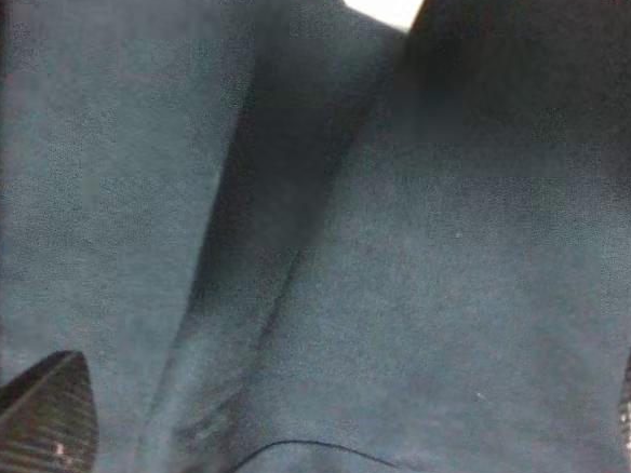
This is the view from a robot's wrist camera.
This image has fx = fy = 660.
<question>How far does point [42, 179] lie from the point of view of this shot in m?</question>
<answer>0.20</answer>
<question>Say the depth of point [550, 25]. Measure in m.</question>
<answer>0.16</answer>
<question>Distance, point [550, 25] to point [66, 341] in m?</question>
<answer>0.17</answer>
